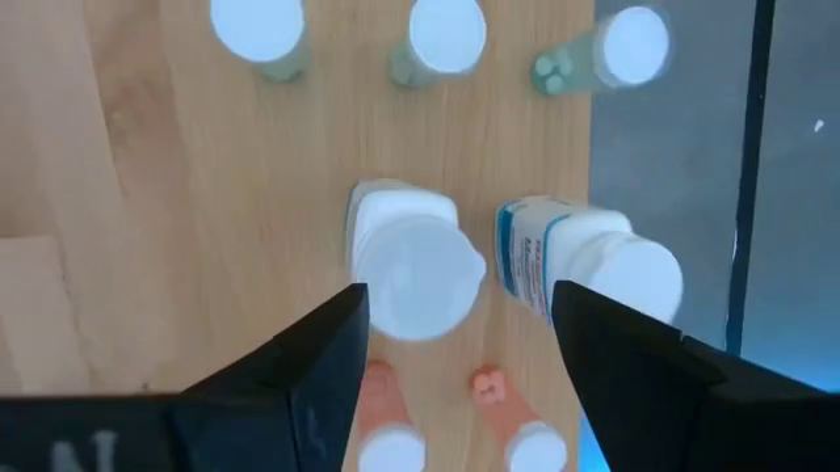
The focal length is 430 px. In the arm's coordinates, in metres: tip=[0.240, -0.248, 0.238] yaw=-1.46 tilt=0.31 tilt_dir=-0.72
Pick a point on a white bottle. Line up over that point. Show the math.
White bottle: pixel (410, 268)
Spot straight below the gripper: (444, 292)
Gap right in the picture ≈ -0.010 m
Gap up in the picture ≈ 0.008 m
Picture right, in the arm's axes = (cos(yaw), sin(yaw)) = (cos(-1.46), sin(-1.46)) = (0.111, -0.994)
Picture up, in the arm's axes = (-sin(yaw), cos(yaw)) = (0.994, 0.111)
Move = gap right × picture right + gap up × picture up = -0.010 × (0.111, -0.994) + 0.008 × (0.994, 0.111) = (0.007, 0.011) m
New position = tip + move = (0.240, -0.248) + (0.007, 0.011) = (0.247, -0.237) m
Distance to move = √(0.007² + 0.011²) = 0.013 m
Lined up before moving (within 0.02 m)? 0.013 < 0.02, so yes
